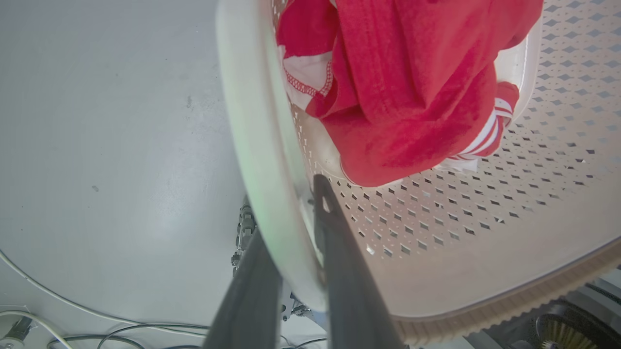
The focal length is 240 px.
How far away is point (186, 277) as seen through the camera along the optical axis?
1.788 ft

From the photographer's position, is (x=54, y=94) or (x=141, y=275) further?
(x=141, y=275)

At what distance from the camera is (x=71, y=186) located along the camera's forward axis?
1.420 ft

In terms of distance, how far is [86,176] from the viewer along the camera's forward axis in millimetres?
433

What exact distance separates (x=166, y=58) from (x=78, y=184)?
29.7cm

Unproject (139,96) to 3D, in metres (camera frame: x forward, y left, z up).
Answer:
(0.407, 0.297, 0.124)

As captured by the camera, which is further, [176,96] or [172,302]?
[172,302]

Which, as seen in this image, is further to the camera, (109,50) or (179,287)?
(179,287)

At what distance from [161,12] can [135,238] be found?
1.435 ft

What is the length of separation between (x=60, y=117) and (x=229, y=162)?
0.985 ft

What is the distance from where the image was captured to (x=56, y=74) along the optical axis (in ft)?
1.236

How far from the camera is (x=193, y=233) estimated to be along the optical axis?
510 millimetres

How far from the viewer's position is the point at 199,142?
1.477 feet

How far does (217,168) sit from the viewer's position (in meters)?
0.474

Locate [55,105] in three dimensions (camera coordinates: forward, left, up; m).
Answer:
(0.392, 0.445, 0.107)

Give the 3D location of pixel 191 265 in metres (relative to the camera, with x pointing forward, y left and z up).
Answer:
(0.535, 0.269, -0.225)

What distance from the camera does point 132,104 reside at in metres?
0.410

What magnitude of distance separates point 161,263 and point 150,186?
0.189 m

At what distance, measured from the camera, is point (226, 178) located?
1.591 ft

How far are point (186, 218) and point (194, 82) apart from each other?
10.91 inches

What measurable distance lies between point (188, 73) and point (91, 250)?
0.431m
